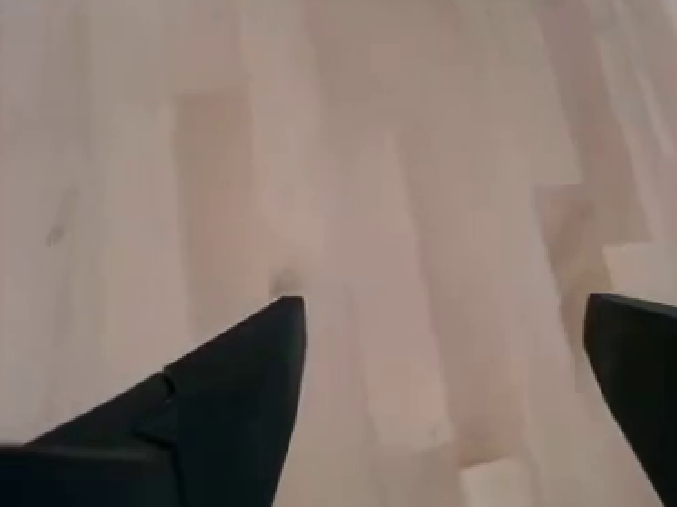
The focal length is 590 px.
Q: Tell me the distance between point x=266, y=491 and point x=597, y=246.
A) 17.2 cm
B) 37.7 cm
C) 82.7 cm
D) 7.8 cm
A: B)
Q: Tell me the distance between point x=20, y=22 and point x=217, y=349.
A) 17.9 cm
B) 35.6 cm
A: B)
Q: Tell me the distance between point x=204, y=482 and point x=661, y=62.
A) 53.0 cm
B) 113.7 cm
C) 166.5 cm
D) 77.7 cm
A: A)
Q: How far away does point x=597, y=246 sit from the point where this was shot?
A) 40.8 cm
B) 76.9 cm
C) 11.5 cm
D) 21.6 cm
A: A)
Q: how far away is point x=661, y=62 from the camera in this shot
A) 47.1 cm
B) 67.5 cm
C) 22.9 cm
D) 32.9 cm
A: A)
Q: Depth reading at point x=184, y=9?
A) 38.6 cm
B) 57.2 cm
A: A)
Q: Does point x=266, y=491 sit beyond the 20 cm mark from the camera?
A) No
B) Yes
A: A)
Q: Quick one: depth of point x=20, y=22?
A) 65.8 cm
B) 36.1 cm
A: B)
